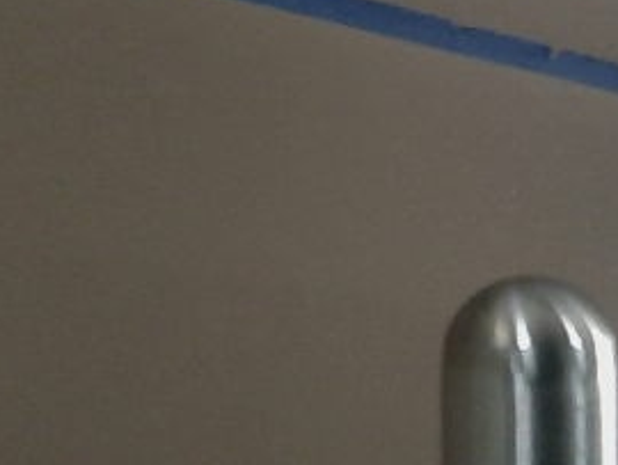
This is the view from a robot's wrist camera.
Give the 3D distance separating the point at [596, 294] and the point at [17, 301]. 16.6cm
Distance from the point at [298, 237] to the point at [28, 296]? 7.1cm
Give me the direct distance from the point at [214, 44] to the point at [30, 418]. 10.8cm
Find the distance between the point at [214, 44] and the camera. 29.6cm
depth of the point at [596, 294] 32.3cm
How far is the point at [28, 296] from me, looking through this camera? 28.8cm
